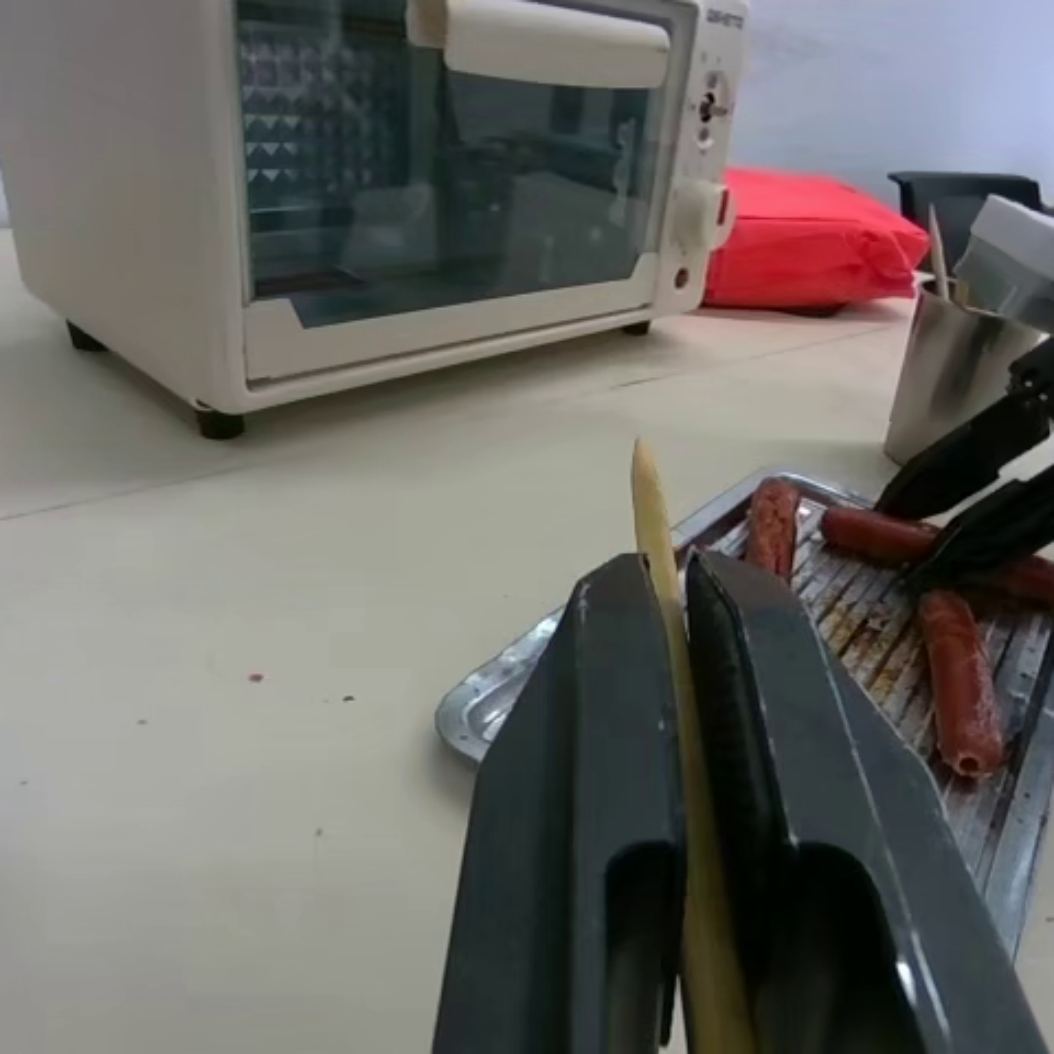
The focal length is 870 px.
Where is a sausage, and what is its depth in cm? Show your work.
Location: (962, 686)
Edges: (932, 687), (990, 678)
Span in the image = sqrt((990 - 932)^2 + (687 - 678)^2) = 59 px
Actual span ≈ 1.7 cm
Distance from the camera = focal length * actual span / span in the image = 870 * 1.7 / 59 = 25.1 cm
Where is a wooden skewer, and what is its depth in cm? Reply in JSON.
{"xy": [719, 1004], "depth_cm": 6.2}
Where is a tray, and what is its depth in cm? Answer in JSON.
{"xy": [859, 604], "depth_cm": 30.7}
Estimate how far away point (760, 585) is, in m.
0.083
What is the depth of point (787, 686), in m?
0.070
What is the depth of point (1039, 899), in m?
0.203
